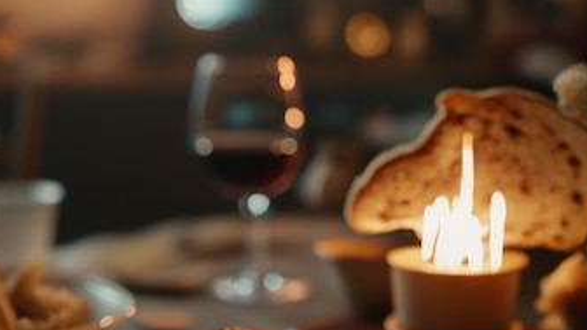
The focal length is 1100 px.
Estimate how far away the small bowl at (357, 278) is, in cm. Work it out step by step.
Opposite edges: (357, 236), (357, 316)
Physical span ≈ 9.3 cm
Span in the image = 316 − 236 = 80 px
Distance from the camera = focal length × physical span ÷ span in the image = 1100 × 9.3 ÷ 80 = 127.9 cm
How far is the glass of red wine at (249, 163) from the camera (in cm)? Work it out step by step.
Opposite edges: (244, 56), (250, 305)
Physical span ≈ 36.8 cm
Span in the image = √((250 − 244)² + (305 − 56)²) = 249 px
Distance from the camera = focal length × physical span ÷ span in the image = 1100 × 36.8 ÷ 249 = 162.6 cm
